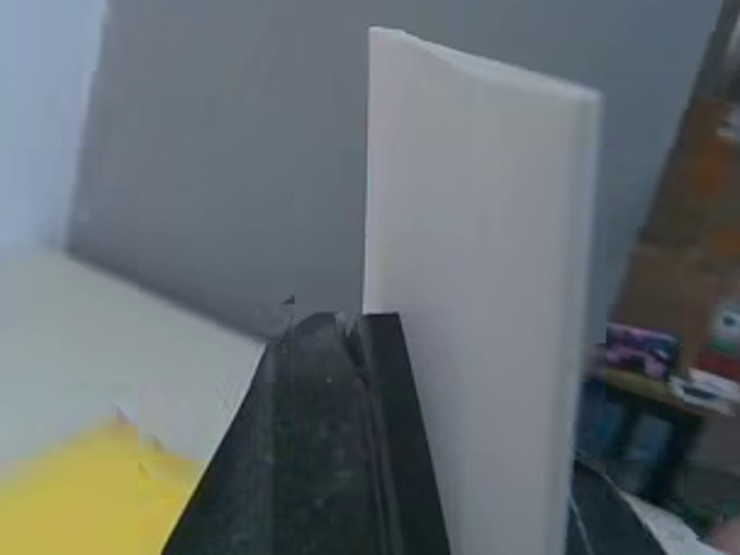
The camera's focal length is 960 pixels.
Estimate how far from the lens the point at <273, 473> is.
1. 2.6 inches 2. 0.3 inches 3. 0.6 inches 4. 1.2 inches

1.

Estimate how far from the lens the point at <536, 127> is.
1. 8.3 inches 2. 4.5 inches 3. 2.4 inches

3.

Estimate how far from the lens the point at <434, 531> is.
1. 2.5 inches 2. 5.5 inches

1.

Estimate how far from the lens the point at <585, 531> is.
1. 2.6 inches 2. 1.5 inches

1.

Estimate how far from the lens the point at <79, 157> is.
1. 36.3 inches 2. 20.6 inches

1.

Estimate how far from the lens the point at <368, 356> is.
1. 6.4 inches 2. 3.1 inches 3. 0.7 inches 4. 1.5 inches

2.

